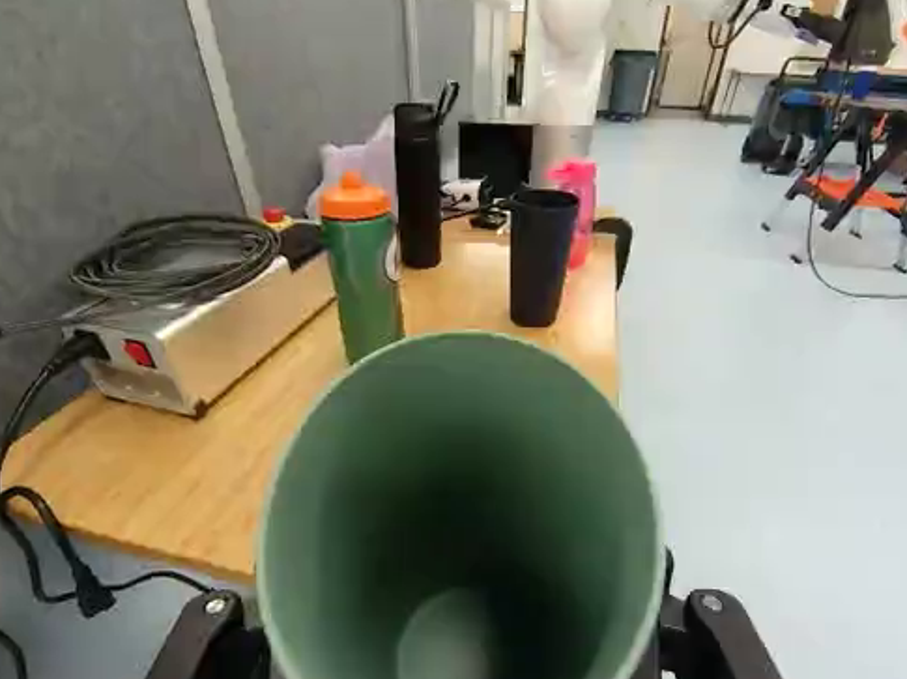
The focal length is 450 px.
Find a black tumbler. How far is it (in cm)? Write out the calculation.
Location: (545, 264)
Edges: (545, 189), (545, 326)
Size in the image = 326 − 189 = 137 px
Physical size ≈ 17.7 cm
Depth = focal length × physical size / size in the image = 450 × 17.7 / 137 = 58.1 cm
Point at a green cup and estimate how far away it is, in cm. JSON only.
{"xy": [460, 547], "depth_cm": 18.0}
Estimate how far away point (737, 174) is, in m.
4.397
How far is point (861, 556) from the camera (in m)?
1.139
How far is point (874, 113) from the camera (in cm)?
208.9
